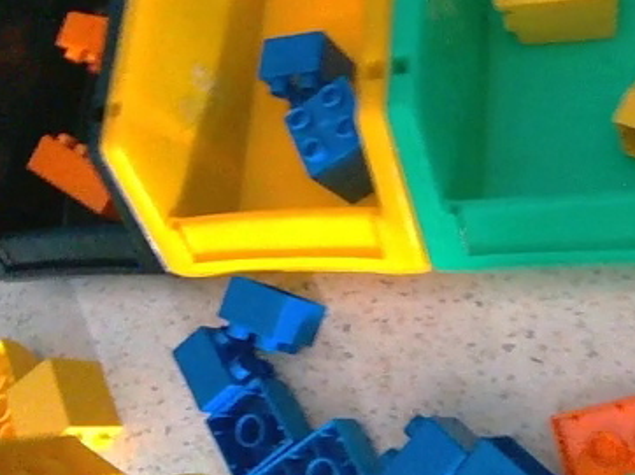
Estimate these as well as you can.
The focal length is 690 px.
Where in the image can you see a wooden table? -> I can't see the wooden table here.
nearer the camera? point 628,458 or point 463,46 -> Point 628,458
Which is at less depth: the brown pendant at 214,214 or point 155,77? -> No brown pendant in view, so I can't say.
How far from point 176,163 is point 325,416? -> About 12.4 cm
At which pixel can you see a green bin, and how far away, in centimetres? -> 614,233, 21.5 cm
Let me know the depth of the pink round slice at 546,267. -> I don't see any pink round slice in this image.
